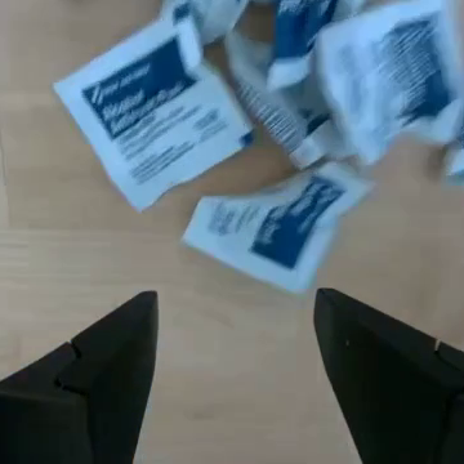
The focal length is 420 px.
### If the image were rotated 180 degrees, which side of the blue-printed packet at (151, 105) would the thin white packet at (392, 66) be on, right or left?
Left.

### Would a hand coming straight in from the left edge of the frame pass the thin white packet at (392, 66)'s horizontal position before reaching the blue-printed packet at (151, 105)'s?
No.

